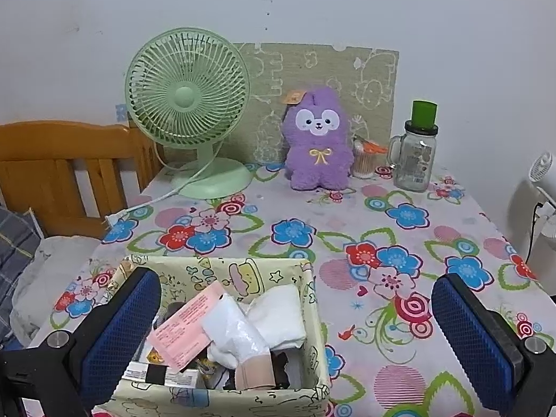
Query: Printed on a clear overhead transparency and flipped over, which side of the purple plush toy would the pink packet at (179, 339) show up on, left or right?
Result: right
Query: To put a marker next to the purple plush toy on the side nearest the pink packet at (179, 339), should it go on the left or right of the purple plush toy in the photo?
Result: left
Query: In a y-up frame laid over the photo, is the y component of the offset vector from the pink packet at (179, 339) toward the purple plush toy positive or negative?
Result: positive
Query: Turn the image upside down: which of the pink packet at (179, 339) or the purple plush toy would now appear higher?
Result: the pink packet
